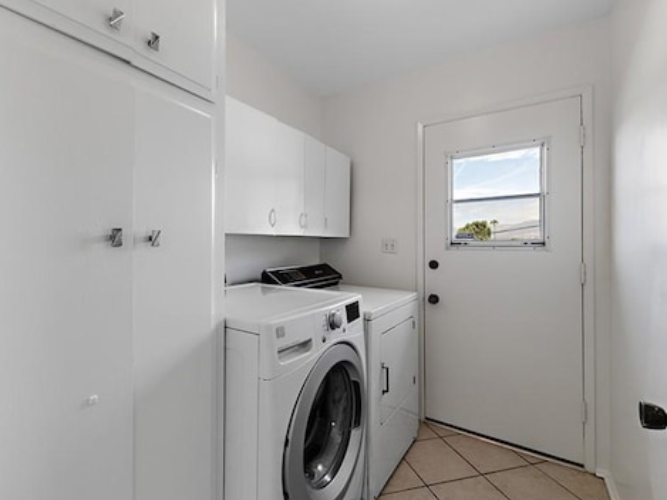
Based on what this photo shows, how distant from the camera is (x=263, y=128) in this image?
1.80 m

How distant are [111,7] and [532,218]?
7.38 feet

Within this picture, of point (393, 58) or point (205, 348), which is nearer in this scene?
point (205, 348)

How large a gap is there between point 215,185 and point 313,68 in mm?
1630

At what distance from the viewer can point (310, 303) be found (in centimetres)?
152

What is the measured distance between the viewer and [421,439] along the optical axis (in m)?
2.37

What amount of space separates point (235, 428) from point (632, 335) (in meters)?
1.58

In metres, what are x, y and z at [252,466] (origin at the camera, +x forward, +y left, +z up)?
(1.17, 0.26, -0.69)

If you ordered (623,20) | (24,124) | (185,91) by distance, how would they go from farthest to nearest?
(623,20) → (185,91) → (24,124)

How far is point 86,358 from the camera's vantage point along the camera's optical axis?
83 cm

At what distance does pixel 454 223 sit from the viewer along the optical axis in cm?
243

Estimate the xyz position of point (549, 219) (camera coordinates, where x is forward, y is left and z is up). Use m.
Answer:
(2.16, -1.22, 0.18)

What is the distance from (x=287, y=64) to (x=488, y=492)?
2717mm

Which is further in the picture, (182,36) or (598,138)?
(598,138)

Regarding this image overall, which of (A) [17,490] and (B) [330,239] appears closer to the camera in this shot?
(A) [17,490]

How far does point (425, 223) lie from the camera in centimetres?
250

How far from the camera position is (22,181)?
0.69 m

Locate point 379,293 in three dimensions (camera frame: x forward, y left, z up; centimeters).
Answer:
(234, -28, -27)

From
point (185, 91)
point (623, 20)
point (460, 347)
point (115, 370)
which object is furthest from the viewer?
point (460, 347)

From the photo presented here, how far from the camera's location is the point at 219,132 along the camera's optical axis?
1205 millimetres

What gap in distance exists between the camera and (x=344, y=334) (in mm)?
1510

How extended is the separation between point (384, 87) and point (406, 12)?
2.45 ft

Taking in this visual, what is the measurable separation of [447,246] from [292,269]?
1.03 metres
